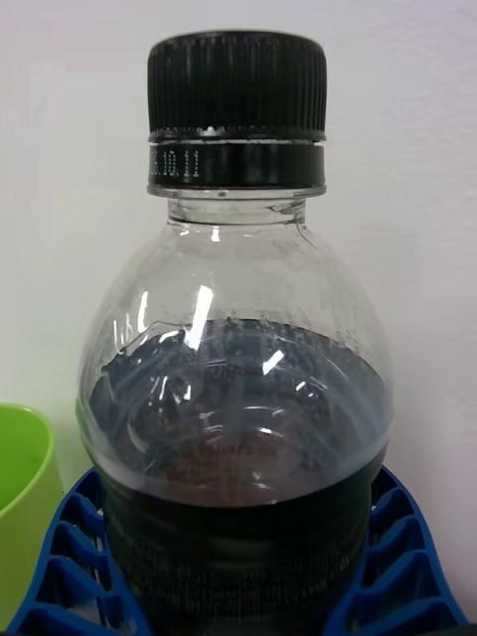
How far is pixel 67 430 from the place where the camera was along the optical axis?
1.187 ft

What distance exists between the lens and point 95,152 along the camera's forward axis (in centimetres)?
24.8

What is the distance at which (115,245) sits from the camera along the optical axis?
269mm

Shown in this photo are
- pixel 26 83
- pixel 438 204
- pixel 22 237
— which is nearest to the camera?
pixel 438 204

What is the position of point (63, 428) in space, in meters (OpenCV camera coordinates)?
(-0.160, 0.101, 0.363)

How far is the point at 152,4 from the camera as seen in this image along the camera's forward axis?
8.13 inches

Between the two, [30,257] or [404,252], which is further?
[30,257]

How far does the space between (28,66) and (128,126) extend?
0.075 metres

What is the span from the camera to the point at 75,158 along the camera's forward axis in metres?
0.253

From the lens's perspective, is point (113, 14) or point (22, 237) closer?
point (113, 14)

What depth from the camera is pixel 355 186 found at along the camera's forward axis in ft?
0.659

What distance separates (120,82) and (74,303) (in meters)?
0.155

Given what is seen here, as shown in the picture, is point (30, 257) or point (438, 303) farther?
point (30, 257)

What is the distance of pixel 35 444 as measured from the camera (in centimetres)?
33.5

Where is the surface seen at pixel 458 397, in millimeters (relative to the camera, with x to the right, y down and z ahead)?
(124, 42, 214)

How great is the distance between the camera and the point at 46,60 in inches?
9.24

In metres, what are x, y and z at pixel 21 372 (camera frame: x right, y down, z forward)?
(-0.198, 0.047, 0.360)

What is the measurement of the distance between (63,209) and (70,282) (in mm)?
54

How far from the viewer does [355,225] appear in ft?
0.680

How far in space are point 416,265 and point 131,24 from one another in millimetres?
204

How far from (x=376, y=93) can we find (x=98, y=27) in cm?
16.1

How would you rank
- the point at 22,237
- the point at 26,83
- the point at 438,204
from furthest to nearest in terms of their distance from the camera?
the point at 22,237 → the point at 26,83 → the point at 438,204

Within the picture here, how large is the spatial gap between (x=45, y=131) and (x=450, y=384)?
0.957 feet
